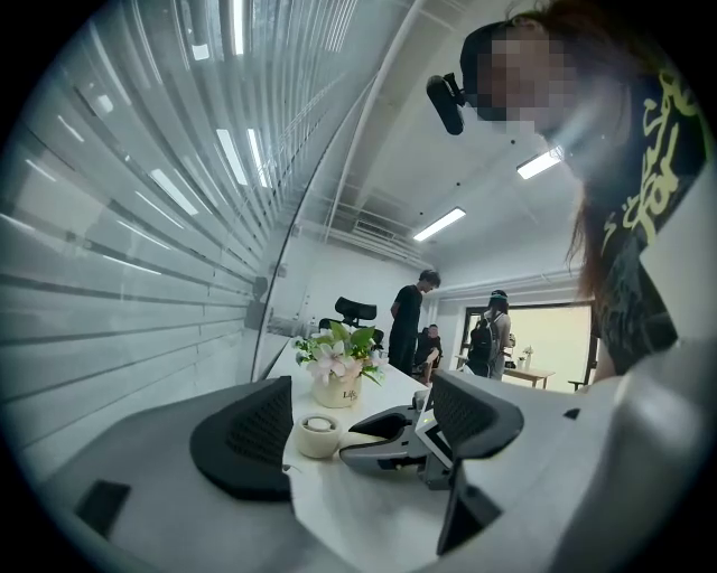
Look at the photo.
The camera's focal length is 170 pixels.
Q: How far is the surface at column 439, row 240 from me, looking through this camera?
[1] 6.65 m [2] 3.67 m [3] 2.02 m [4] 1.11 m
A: [2]
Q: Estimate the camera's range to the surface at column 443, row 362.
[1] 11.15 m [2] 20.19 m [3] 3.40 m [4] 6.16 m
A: [3]
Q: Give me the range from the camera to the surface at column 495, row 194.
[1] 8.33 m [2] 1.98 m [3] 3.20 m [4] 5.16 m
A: [2]
